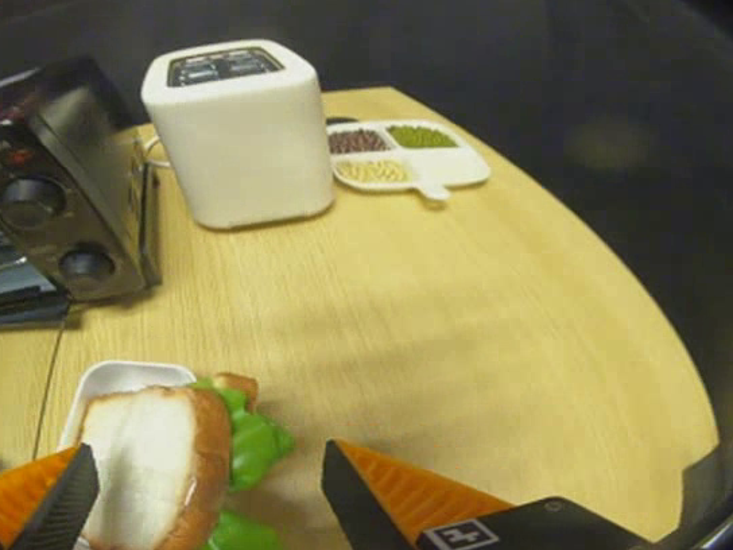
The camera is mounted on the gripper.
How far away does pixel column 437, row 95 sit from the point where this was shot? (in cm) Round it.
80 cm or so.

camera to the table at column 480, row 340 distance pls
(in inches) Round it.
Looks like 11 in.

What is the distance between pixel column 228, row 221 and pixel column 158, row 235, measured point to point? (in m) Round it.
Just about 0.06 m.

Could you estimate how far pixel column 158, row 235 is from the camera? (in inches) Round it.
Roughly 13 in from the viewpoint.

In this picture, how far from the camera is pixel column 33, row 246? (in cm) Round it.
Around 22 cm.

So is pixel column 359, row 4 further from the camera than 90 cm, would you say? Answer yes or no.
no

